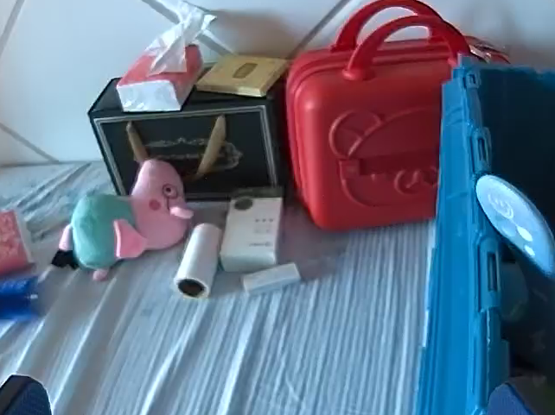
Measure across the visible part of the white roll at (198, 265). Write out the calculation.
Real span ≈ 10.4 cm
Opposite edges: (189, 297), (211, 224)
Span in pixels = √((211 - 189)² + (297 - 224)²) = 76 px
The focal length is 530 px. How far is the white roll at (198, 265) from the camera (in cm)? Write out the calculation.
Distance from the camera = focal length × real span / span in pixels = 530 × 10.4 / 76 = 72.5 cm
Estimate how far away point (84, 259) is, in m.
0.74
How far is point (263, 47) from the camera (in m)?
0.78
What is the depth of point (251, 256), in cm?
70.0
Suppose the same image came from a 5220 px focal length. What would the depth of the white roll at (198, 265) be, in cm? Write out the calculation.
Distance from the camera = focal length × real span / span in pixels = 5220 × 10.4 / 76 = 714.3 cm
